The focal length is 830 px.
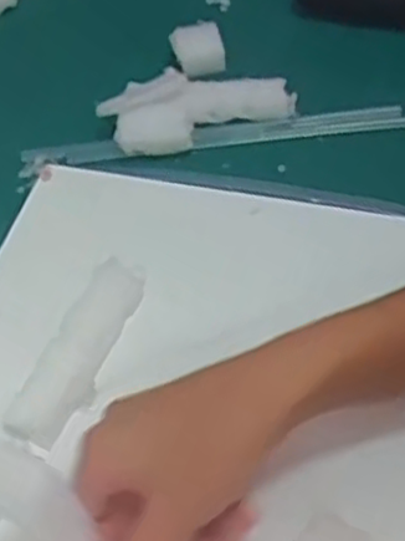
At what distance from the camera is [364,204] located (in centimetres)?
54.0

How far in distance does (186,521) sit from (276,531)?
5.3 cm

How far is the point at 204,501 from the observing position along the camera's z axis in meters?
0.36

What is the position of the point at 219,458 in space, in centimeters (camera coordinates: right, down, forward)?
(0.7, 8.1, 35.3)

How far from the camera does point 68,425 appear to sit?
0.45 metres

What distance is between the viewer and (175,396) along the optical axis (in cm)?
36.9

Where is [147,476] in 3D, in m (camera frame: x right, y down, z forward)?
(-0.024, 0.091, 0.362)

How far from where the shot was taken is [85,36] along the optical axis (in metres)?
0.73

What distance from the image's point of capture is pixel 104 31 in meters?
0.72

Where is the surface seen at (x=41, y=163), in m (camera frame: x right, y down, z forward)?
(-0.112, -0.074, 0.594)

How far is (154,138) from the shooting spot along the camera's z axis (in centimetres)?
58.6

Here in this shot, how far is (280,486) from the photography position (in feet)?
1.31

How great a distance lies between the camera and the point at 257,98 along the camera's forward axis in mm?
600
